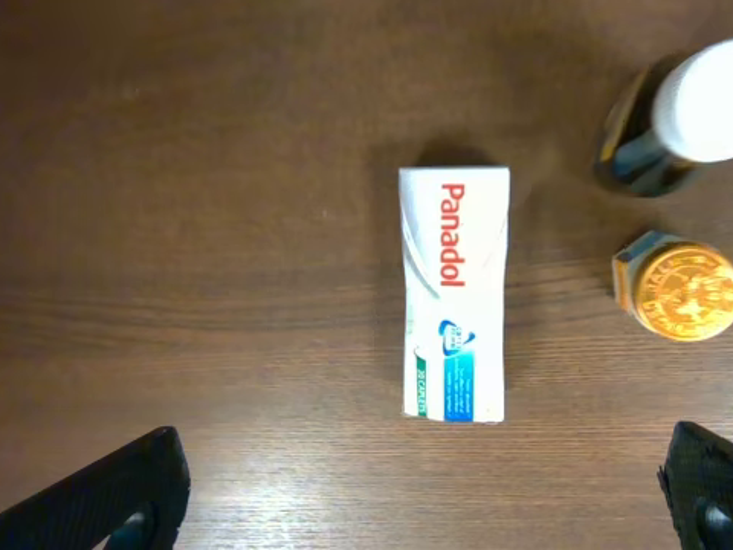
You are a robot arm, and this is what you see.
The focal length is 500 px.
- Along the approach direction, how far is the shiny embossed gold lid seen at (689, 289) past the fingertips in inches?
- 3.9 in
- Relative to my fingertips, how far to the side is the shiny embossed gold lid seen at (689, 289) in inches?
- 4.0 in to the right
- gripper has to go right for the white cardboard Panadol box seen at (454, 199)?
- Yes
